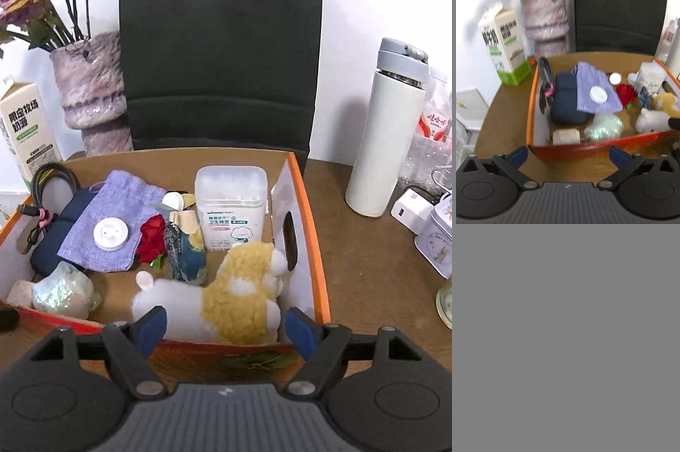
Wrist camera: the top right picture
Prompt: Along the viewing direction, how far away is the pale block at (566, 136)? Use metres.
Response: 0.20 m

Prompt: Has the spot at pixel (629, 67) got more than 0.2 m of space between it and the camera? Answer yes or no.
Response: Yes

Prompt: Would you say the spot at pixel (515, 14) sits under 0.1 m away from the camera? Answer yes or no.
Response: No

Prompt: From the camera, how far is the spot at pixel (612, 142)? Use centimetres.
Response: 15 cm

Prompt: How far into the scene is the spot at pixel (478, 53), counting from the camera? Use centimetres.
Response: 43 cm

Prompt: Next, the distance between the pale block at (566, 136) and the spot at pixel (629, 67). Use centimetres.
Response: 27 cm

